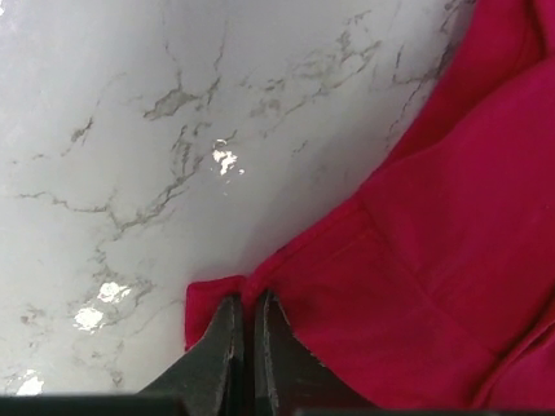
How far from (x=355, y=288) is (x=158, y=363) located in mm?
65

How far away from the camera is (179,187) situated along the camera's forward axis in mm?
131

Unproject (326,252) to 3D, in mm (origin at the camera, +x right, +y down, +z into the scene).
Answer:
(14, 13, 146)

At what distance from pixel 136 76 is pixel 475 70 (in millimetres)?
86

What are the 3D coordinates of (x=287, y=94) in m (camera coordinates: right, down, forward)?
(0.002, -0.028, 0.130)

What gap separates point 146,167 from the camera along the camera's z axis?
0.126 metres

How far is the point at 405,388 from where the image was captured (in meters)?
0.171

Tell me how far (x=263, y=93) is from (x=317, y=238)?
43mm

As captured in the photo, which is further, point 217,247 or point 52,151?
point 217,247

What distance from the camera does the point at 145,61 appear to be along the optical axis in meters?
0.116

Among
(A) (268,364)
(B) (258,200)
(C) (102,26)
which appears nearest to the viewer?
(A) (268,364)

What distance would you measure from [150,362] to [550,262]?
0.129 m

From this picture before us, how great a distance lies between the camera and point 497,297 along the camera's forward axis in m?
0.163

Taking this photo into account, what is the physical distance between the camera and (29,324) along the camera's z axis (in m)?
0.135

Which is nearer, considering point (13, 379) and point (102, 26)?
point (102, 26)

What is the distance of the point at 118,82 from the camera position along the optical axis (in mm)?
116

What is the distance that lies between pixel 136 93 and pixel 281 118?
0.036 meters

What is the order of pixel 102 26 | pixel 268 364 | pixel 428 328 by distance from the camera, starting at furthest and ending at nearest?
pixel 428 328
pixel 102 26
pixel 268 364

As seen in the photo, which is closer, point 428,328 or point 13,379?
point 13,379

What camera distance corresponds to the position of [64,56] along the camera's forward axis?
11.1 cm

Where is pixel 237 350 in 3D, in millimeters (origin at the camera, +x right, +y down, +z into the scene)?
(-8, 29, 100)

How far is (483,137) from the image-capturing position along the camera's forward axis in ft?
0.459
